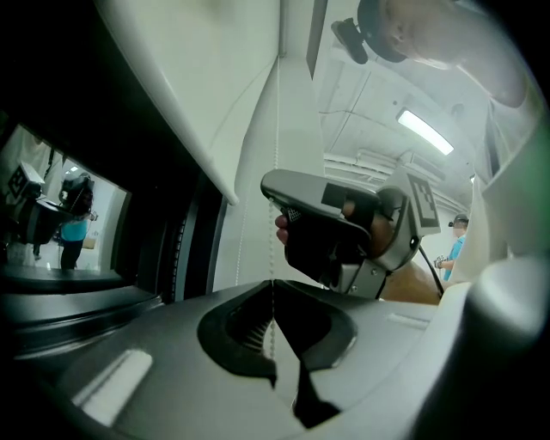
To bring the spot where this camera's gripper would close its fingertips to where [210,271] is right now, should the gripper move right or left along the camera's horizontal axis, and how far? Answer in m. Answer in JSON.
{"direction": "left", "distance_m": 0.131}

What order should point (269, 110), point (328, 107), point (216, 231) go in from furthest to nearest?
point (328, 107), point (269, 110), point (216, 231)

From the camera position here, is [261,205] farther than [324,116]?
No

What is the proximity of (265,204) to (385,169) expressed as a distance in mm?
2488

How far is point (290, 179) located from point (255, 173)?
9.17 inches

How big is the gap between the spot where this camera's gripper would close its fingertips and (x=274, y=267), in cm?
15.8

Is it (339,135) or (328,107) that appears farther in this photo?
(339,135)

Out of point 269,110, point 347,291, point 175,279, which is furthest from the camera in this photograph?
point 269,110

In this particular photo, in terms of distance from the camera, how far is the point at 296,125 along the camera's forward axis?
35.6cm

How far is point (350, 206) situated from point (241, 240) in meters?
0.230

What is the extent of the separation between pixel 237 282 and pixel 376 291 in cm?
24.4

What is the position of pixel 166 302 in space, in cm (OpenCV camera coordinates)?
(-18.6, 14.7, 16.2)

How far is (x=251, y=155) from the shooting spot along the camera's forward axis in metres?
0.325

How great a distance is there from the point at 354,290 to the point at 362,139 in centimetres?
238.3

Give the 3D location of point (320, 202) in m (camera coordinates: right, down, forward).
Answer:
(0.035, -0.012, 0.091)

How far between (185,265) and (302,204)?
230 millimetres

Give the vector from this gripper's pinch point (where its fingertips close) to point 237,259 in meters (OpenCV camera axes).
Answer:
(-0.084, 0.033, 0.153)

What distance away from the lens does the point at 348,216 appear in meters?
0.092

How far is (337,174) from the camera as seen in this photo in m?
2.041

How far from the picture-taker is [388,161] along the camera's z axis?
1.743m

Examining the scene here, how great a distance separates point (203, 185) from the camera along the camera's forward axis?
0.781 ft

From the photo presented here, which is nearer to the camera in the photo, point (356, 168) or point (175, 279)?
point (175, 279)

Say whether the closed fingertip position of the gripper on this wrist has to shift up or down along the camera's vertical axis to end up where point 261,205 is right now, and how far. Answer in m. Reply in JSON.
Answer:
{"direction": "up", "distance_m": 0.082}

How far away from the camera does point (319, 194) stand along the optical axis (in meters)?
0.092

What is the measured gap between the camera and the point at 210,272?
23.1cm

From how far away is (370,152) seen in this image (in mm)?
1757

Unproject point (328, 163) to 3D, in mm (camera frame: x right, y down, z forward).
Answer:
(827, -822, 1770)
